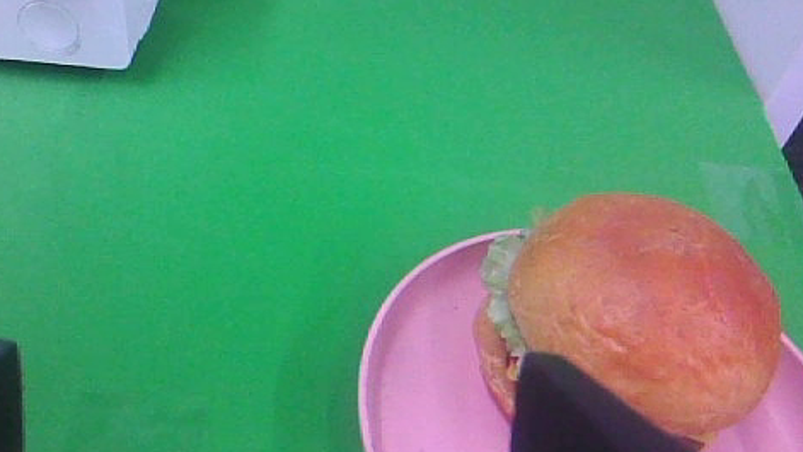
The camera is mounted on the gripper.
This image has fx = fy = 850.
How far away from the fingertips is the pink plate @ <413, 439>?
0.265 metres
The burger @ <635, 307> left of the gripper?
no
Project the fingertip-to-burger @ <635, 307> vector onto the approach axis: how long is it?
0.165 metres
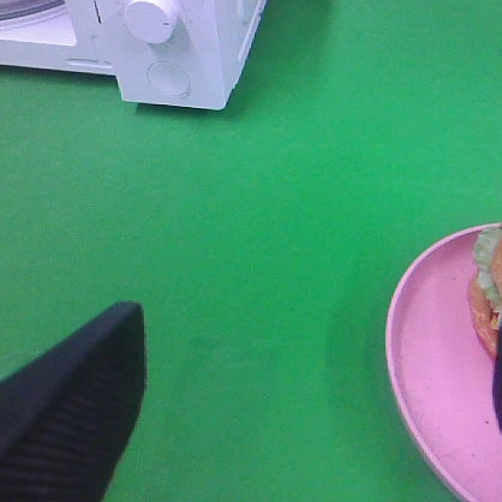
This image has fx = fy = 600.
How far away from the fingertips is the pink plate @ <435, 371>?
0.268 metres
